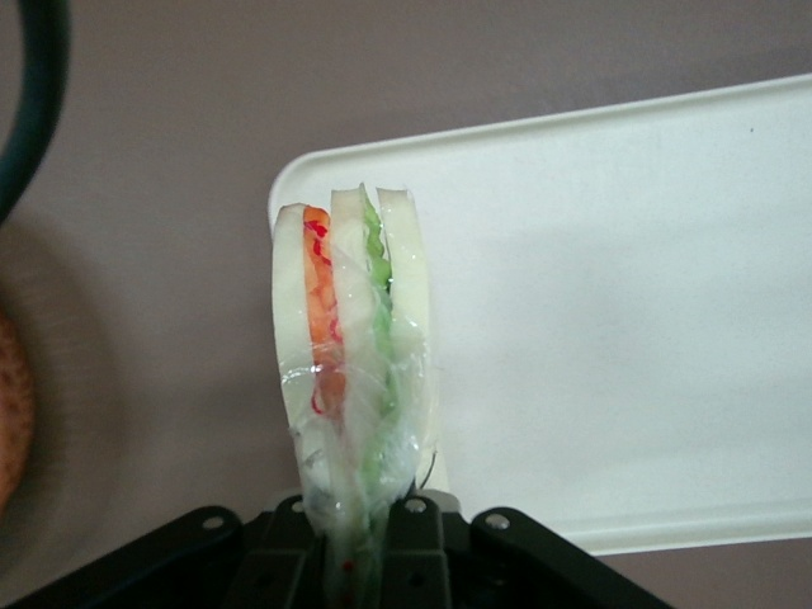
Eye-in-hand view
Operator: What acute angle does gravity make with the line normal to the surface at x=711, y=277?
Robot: roughly 1 deg
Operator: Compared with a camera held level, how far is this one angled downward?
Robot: roughly 83 deg
